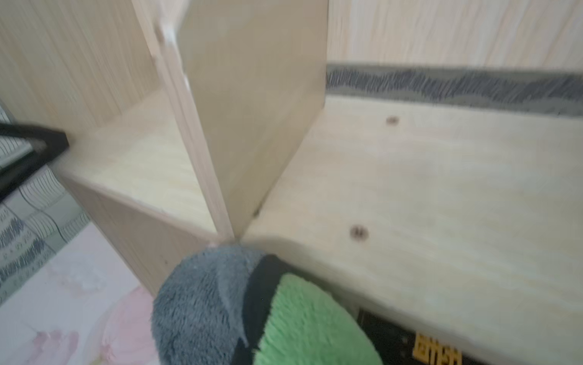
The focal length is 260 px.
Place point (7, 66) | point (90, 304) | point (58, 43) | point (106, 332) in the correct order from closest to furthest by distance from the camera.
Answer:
point (7, 66)
point (58, 43)
point (106, 332)
point (90, 304)

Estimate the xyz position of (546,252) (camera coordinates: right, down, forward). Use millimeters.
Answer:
(102, 27, 117)

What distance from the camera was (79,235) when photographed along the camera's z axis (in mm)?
467

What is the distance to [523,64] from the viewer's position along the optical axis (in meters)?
0.161

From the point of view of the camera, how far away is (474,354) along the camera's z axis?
0.328ft

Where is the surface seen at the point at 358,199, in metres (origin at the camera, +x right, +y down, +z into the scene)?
(0.035, 0.008, 0.143)

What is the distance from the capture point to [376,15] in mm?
170

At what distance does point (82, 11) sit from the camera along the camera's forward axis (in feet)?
0.640

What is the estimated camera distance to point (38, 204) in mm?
440

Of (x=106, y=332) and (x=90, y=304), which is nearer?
(x=106, y=332)

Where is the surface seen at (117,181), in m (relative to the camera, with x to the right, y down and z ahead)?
(-0.123, 0.000, 0.169)

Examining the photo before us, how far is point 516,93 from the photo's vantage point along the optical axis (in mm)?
172

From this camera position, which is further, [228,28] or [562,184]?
[562,184]

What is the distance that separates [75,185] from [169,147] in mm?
82

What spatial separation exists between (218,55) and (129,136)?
0.558 ft

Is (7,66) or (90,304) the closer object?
(7,66)

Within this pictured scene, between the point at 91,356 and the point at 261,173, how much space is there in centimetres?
38.4

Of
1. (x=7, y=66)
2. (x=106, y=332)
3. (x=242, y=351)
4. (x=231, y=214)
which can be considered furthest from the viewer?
(x=106, y=332)

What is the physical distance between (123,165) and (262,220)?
12.3cm

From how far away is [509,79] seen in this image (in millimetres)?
168

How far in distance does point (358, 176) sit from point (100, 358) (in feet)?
1.317

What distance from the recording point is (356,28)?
7.01 inches

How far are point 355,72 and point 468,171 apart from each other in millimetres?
98
